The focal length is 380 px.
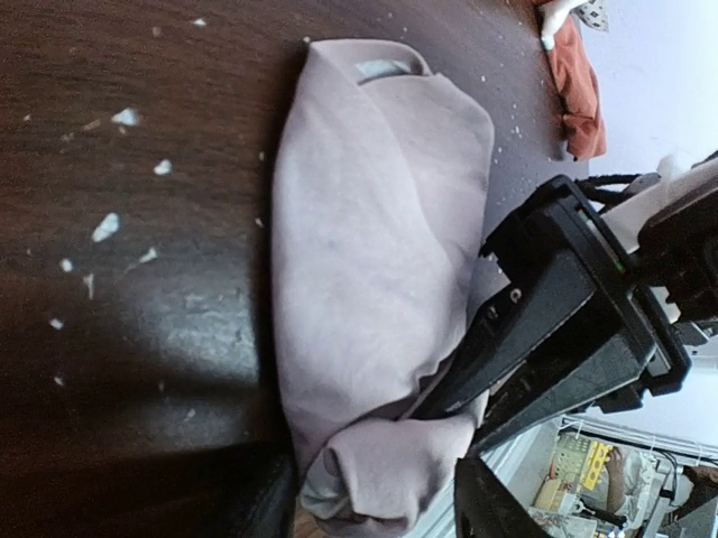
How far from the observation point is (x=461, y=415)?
0.112 m

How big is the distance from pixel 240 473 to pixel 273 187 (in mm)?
71

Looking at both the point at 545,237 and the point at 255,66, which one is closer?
the point at 255,66

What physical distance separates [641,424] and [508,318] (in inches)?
30.71

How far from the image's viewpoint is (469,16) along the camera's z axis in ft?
0.497

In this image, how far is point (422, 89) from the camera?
120mm

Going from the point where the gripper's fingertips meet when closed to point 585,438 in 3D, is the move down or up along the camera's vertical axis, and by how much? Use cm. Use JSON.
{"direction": "down", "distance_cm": 30.4}

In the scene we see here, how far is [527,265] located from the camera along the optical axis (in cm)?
14.5

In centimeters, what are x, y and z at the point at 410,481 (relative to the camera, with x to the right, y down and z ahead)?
(1.1, 5.5, 9.3)

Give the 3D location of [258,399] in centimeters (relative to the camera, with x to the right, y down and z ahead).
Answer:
(-2.7, 2.9, 8.6)

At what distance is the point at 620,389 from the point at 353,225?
128 mm

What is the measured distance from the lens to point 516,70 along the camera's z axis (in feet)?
0.695

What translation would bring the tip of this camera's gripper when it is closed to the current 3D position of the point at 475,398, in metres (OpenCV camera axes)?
(0.033, -0.014, 0.020)

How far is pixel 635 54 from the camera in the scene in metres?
0.527

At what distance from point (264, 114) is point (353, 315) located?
0.055 meters

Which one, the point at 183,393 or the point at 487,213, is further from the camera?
the point at 487,213

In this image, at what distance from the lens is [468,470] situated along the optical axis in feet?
0.270

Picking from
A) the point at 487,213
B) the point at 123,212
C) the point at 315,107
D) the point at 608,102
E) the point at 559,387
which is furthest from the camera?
the point at 608,102

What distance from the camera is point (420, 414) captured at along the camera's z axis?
0.365 ft

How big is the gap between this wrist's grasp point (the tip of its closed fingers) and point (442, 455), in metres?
0.021

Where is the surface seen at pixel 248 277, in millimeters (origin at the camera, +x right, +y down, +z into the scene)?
(-27, -1, 81)

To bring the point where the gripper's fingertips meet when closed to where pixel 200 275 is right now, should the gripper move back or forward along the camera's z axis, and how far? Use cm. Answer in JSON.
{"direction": "back", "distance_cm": 2.2}

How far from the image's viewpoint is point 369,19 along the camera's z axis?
0.322 ft

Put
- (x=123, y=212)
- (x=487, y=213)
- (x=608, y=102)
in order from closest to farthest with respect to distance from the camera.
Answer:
(x=123, y=212), (x=487, y=213), (x=608, y=102)

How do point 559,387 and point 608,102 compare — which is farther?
point 608,102

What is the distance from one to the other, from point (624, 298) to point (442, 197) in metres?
0.077
